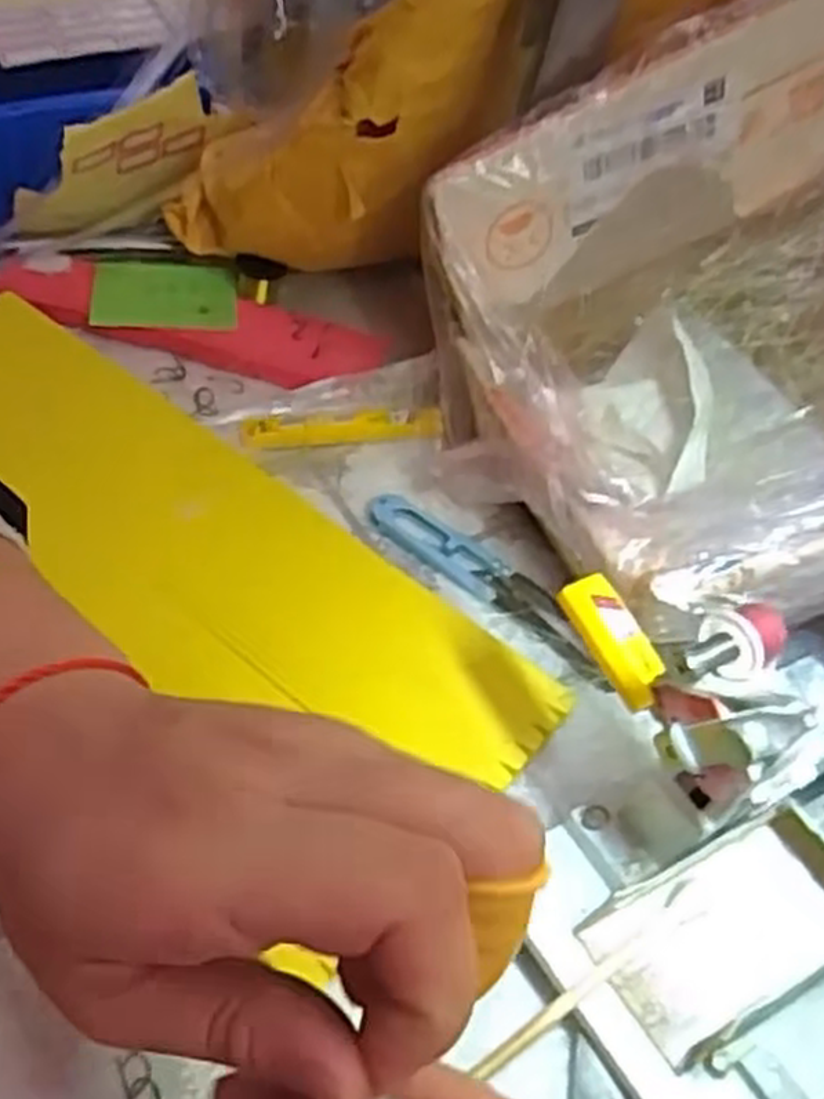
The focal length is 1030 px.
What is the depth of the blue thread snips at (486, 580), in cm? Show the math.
Endpoints: (365, 508), (608, 683)
Physical size: about 13.3 cm
Apparent size = sqrt((608 - 365)^2 + (683 - 508)^2) = 299 px
Depth = focal length * physical size / apparent size = 1030 * 13.3 / 299 = 45.8 cm
